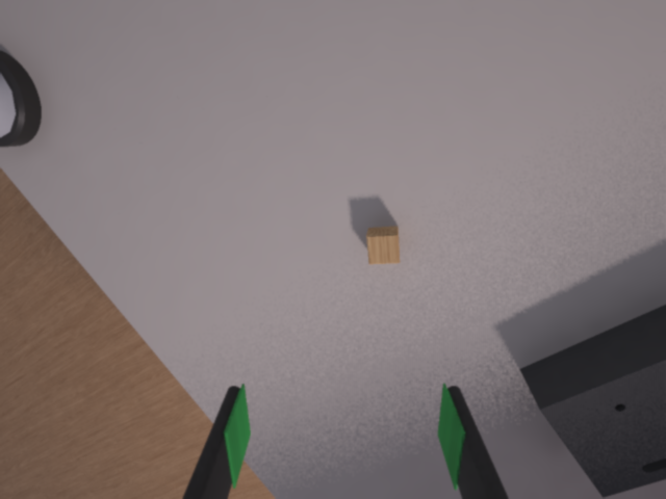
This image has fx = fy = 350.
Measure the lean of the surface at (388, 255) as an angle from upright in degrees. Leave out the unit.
90
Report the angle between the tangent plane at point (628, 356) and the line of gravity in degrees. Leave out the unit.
0
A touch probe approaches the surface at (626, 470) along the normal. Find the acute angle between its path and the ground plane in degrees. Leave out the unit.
90
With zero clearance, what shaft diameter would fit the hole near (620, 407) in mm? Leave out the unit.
8
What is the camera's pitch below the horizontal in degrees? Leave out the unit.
68
